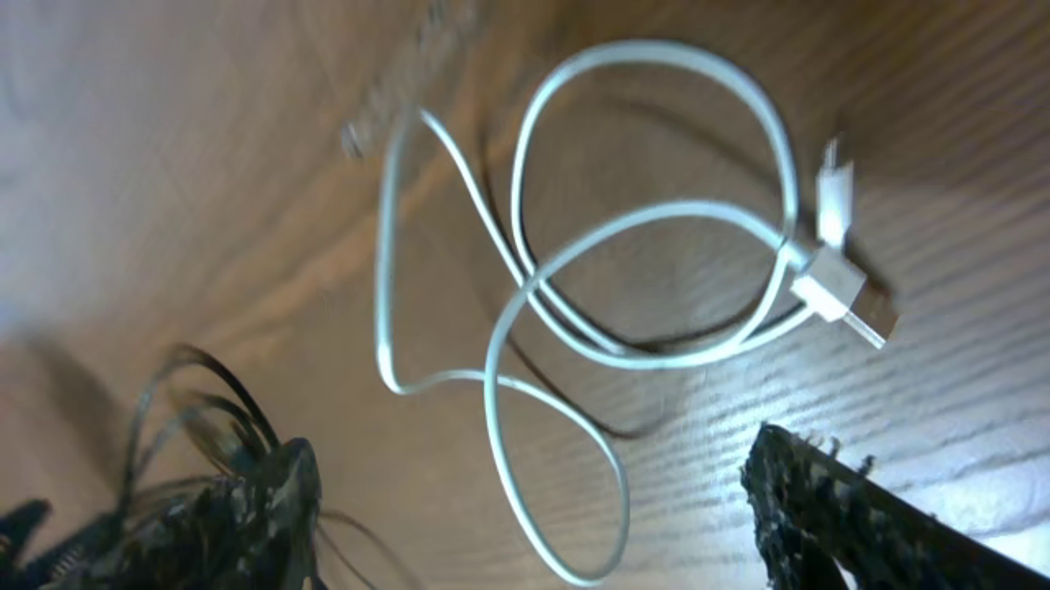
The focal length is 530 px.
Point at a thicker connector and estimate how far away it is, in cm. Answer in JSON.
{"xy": [832, 285], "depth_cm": 13.5}
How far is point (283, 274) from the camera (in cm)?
26.2
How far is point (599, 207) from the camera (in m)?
0.169
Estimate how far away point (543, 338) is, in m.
0.195
